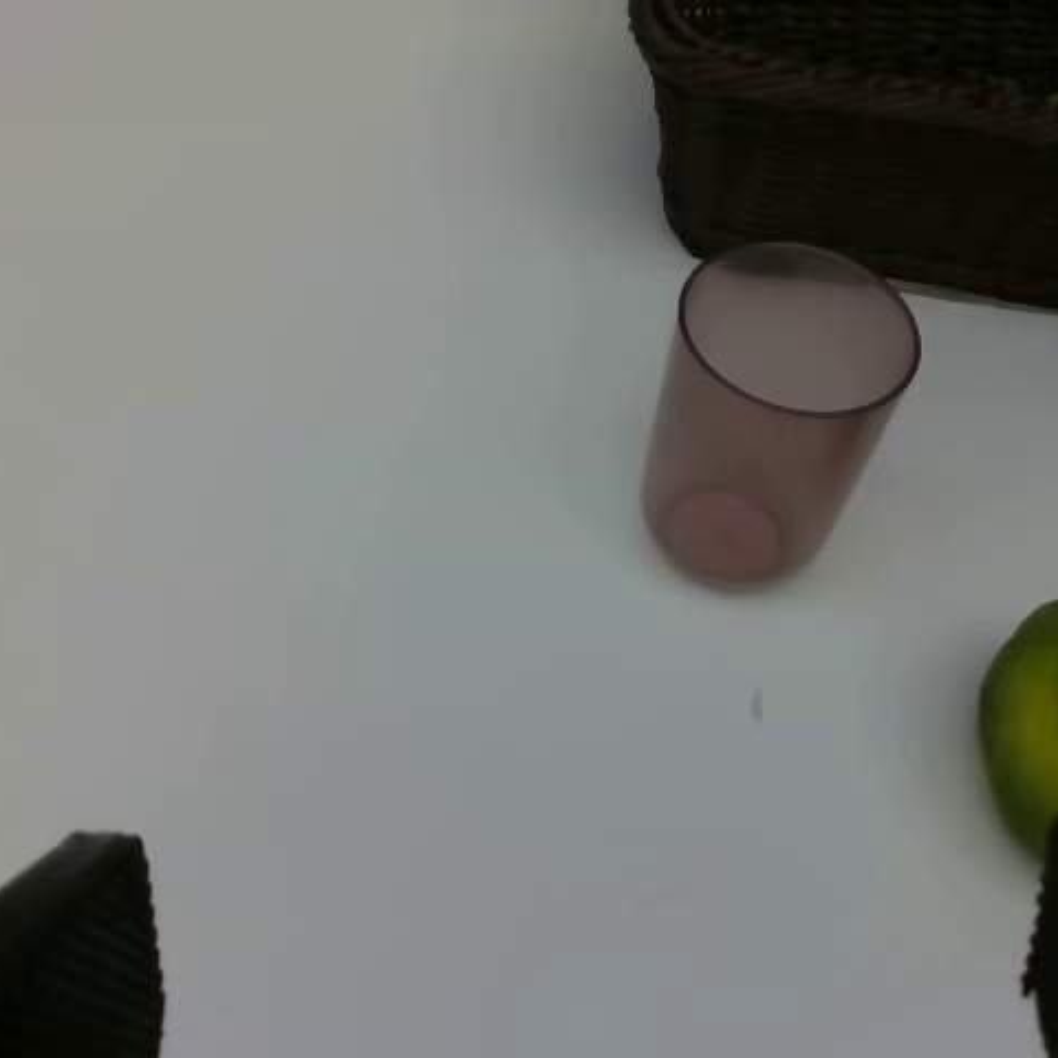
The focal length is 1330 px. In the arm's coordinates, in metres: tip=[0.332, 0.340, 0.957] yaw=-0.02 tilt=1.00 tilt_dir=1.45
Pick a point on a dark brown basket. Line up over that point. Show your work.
Dark brown basket: pixel (867, 131)
Spot straight below the gripper: below the image
Gap right in the image ≈ 0.129 m
Gap up in the image ≈ 0.326 m
Image right, in the arm's axes = (cos(yaw), sin(yaw)) = (cos(-0.02), sin(-0.02)) = (1.000, -0.020)
Image up, in the arm's axes = (-sin(yaw), cos(yaw)) = (0.020, 1.000)
Move = gap right × image right + gap up × image up = 0.129 × (1.000, -0.020) + 0.326 × (0.020, 1.000) = (0.136, 0.323) m
New position = tip + move = (0.332, 0.340) + (0.136, 0.323) = (0.468, 0.663) m
Distance to move = √(0.136² + 0.323²) = 0.350 m
Lined up before the move (within 0.02 m)? 0.350 ≥ 0.02, so no
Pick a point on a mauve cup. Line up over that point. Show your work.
Mauve cup: pixel (794, 358)
Spot straight below the gripper: below the image
Gap right in the image ≈ 0.095 m
Gap up in the image ≈ 0.227 m
Image right, in the arm's axes = (cos(yaw), sin(yaw)) = (cos(-0.02), sin(-0.02)) = (1.000, -0.020)
Image up, in the arm's axes = (-sin(yaw), cos(yaw)) = (0.020, 1.000)
Move = gap right × image right + gap up × image up = 0.095 × (1.000, -0.020) + 0.227 × (0.020, 1.000) = (0.100, 0.225) m
New position = tip + move = (0.332, 0.340) + (0.100, 0.225) = (0.432, 0.565) m
Distance to move = √(0.100² + 0.225²) = 0.246 m
Lined up before the move (within 0.02 m)? 0.246 ≥ 0.02, so no
